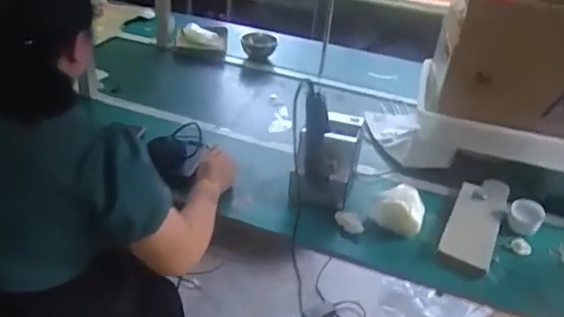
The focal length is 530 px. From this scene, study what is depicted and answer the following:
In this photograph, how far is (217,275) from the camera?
2120mm

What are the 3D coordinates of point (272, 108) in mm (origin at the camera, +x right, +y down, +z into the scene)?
(-33, -162, 1739)

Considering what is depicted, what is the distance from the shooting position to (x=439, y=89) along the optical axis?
1.419m

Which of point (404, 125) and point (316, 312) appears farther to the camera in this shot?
point (316, 312)

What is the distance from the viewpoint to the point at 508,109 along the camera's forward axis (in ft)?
4.599

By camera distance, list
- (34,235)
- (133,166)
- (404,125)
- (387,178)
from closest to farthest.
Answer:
(133,166), (34,235), (387,178), (404,125)

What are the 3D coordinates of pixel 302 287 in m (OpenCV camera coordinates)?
(0.080, 0.502, 2.059)

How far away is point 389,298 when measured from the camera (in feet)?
6.602

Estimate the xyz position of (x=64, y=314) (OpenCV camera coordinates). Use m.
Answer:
(-0.409, 0.293, 0.964)

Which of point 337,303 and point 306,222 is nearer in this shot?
point 306,222

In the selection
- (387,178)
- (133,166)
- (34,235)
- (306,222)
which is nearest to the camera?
(133,166)

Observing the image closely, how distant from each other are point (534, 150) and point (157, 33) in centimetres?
149.3

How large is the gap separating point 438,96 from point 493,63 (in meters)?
0.162

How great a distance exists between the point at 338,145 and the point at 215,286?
1112mm

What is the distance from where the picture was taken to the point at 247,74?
2031mm

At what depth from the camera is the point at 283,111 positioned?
1664 mm

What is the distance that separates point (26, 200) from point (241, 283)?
3.998 feet

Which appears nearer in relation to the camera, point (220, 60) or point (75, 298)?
point (75, 298)

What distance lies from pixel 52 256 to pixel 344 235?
1.968 ft

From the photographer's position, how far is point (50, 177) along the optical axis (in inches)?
37.17

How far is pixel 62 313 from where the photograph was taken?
964mm

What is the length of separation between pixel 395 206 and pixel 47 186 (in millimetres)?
690

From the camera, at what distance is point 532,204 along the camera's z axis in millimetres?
1238
